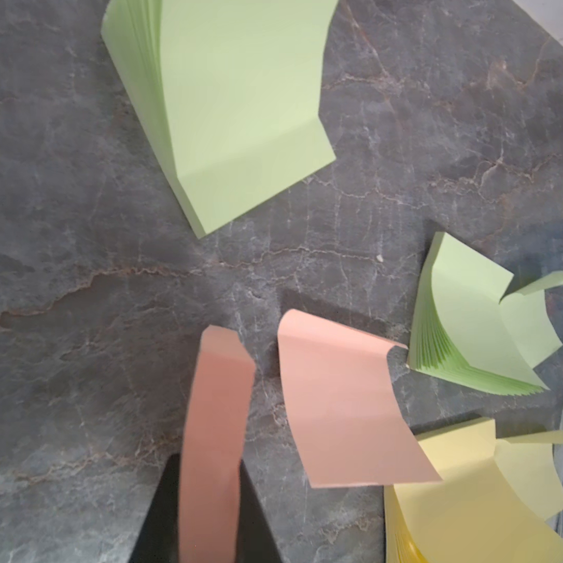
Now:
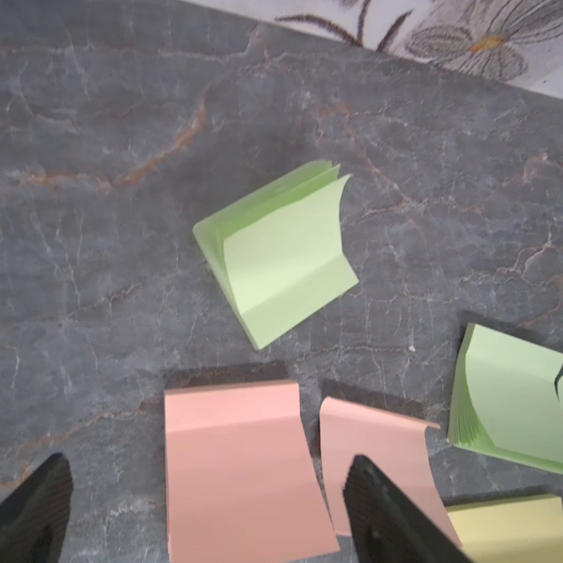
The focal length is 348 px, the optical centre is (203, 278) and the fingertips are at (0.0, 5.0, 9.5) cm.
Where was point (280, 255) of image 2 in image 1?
[247, 89]
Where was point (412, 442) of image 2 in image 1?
[374, 369]
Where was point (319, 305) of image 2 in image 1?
[287, 182]
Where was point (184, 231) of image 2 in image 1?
[87, 29]
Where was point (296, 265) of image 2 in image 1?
[261, 121]
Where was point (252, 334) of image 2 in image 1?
[196, 212]
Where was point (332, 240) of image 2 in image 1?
[310, 90]
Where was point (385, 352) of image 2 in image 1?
[354, 259]
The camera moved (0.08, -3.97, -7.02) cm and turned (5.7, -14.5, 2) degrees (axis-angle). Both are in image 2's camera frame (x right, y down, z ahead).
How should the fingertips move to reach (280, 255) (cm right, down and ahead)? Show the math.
In image 1: (247, 89)
Lens distortion: small
With the camera's turn undone = (247, 89) rotated by (-5.7, 14.5, -2) degrees = (331, 119)
Disparity in y = 119 - 255 = -136 px
Pixels from centre = 119 - 278 = -159 px
Depth = (focal length · move down - pixels from centre · move ahead) / disparity = (348 · (-3.97) - (-159) · (-7.02)) / (-136) = (-1381.56 - 1116.18) / (-136) = -2497.74 / (-136) = 18.4 cm
Right of the camera = (x - centre x) · depth / focal length = (280 - 203) · 18.4 / 348 = 4.1 cm
Down from the camera = (y - centre y) · depth / focal length = (255 - 278) · 18.4 / 348 = -1.2 cm
Offset = (right, down, depth) - fingertips = (4.1, -1.2, 18.4) - (0.0, 5.0, 9.5) = (4.1, -6.2, 8.9) cm
Between the fingers? no
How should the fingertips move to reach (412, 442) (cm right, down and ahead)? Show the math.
In image 1: (374, 369)
Lens distortion: small
With the camera's turn undone = (374, 369) rotated by (-5.7, 14.5, -2) degrees = (516, 419)
Disparity in x = 516 - 412 = 104 px
Pixels from centre = 516 - 203 = 313 px
Depth = (focal length · move right - pixels from centre · move ahead) / disparity = (348 · 0.08 - 313 · (-7.02)) / 104 = (27.84 - (-2197.26)) / 104 = 2225.1 / 104 = 21.4 cm
Right of the camera ≈ 12.9 cm
Down from the camera ≈ 9.5 cm
Offset = (right, down, depth) - fingertips = (12.9, 9.5, 21.4) - (0.0, 5.0, 9.5) = (12.9, 4.5, 11.9) cm
Between the fingers? no
